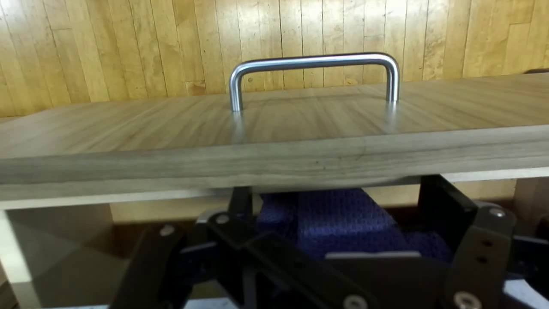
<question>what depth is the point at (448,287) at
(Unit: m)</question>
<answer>roughly 0.075 metres</answer>
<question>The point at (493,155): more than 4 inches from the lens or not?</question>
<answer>yes</answer>
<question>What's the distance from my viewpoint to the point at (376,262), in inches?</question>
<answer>roughly 3.7 inches</answer>
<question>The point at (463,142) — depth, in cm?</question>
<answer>roughly 14.1 centimetres</answer>
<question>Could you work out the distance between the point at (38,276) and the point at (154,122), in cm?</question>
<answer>roughly 11.2 centimetres</answer>
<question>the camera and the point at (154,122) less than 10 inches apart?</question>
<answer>yes</answer>
